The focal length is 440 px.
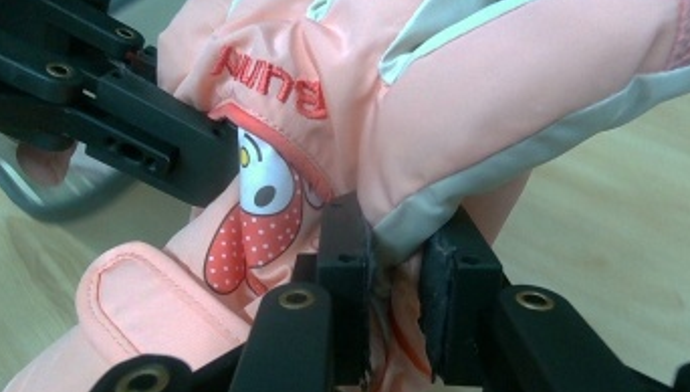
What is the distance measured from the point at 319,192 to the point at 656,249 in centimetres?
24.2

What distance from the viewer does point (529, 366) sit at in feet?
0.188

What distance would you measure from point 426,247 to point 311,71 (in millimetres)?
45

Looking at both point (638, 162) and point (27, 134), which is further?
point (638, 162)

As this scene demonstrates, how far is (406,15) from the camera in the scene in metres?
0.090

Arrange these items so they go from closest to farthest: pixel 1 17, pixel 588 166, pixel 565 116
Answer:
pixel 565 116 → pixel 1 17 → pixel 588 166

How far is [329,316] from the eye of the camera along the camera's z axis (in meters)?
0.065

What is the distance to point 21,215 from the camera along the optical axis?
0.361m

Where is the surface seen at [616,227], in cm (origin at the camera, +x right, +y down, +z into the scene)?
(16.5, 1.9, 26.5)

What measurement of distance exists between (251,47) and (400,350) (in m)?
0.079

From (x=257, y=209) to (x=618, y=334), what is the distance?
0.221 metres

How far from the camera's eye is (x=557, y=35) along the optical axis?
0.240 ft

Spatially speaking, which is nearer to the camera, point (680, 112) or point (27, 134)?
point (27, 134)

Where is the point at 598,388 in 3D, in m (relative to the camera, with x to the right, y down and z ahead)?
(0.030, 0.023, 0.050)

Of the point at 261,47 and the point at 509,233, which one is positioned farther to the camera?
the point at 509,233

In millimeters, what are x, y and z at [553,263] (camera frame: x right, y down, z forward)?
(124, 40, 258)

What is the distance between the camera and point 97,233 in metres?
0.272

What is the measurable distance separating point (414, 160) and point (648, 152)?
0.282 m

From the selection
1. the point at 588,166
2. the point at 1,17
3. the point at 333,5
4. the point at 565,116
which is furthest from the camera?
the point at 588,166

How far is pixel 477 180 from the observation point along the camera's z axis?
0.085m

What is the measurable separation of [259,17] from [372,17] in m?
0.029

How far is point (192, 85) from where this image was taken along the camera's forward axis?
98mm

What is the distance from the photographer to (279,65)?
3.81 inches
